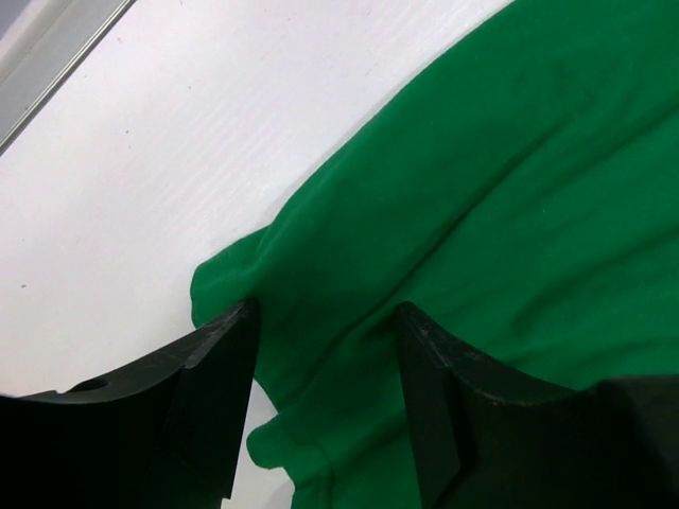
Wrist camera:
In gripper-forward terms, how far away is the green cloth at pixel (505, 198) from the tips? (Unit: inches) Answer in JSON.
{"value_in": 1.2}
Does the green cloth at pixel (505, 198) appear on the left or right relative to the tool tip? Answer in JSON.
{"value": "right"}
